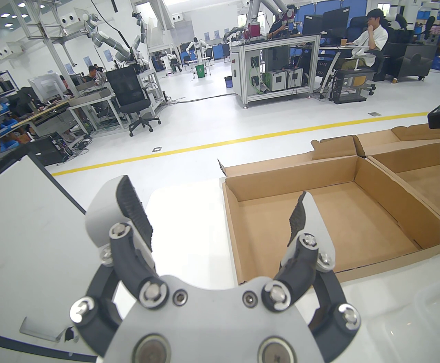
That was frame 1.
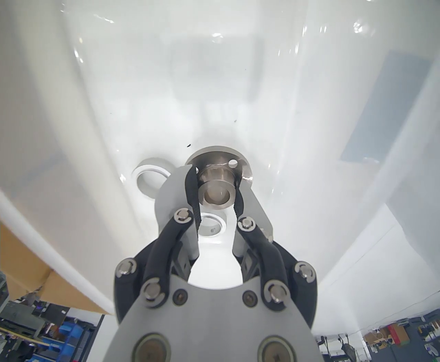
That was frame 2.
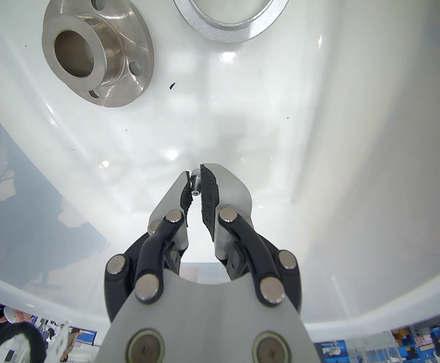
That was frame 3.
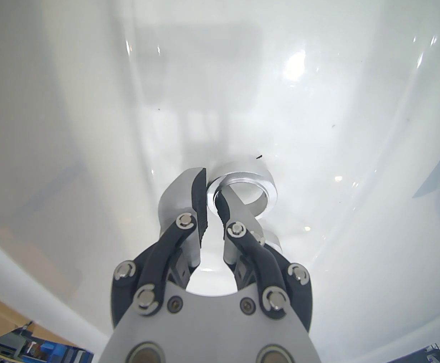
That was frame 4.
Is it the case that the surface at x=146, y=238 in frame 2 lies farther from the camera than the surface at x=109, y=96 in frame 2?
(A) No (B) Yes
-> B
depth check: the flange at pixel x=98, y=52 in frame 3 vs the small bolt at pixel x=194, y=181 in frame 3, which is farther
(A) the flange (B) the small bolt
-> B
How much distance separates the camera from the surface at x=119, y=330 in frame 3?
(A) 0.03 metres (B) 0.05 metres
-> B
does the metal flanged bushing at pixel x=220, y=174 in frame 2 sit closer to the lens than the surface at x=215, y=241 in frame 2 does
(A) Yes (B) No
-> A
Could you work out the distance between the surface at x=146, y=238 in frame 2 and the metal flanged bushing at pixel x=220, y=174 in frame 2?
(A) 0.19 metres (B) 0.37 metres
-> A
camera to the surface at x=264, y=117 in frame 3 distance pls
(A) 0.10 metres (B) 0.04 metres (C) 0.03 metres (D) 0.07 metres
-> A
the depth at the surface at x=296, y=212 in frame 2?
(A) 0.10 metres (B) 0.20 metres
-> B
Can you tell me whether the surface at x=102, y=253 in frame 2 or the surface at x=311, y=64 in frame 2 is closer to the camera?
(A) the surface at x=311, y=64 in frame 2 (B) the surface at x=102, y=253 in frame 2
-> A
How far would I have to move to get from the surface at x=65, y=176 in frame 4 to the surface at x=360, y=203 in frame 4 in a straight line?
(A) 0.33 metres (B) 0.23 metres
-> B
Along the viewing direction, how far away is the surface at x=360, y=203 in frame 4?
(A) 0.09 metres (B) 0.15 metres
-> B
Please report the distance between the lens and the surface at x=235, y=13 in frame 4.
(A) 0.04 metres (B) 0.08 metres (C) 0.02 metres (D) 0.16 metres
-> B
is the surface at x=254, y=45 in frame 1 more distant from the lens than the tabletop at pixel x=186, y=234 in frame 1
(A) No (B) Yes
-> B
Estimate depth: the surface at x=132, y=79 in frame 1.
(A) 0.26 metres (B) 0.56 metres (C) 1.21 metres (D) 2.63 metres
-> D
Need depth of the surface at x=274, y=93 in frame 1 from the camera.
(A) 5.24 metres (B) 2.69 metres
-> B
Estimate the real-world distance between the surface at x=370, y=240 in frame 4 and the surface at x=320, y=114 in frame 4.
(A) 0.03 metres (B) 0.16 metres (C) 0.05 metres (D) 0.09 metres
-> B
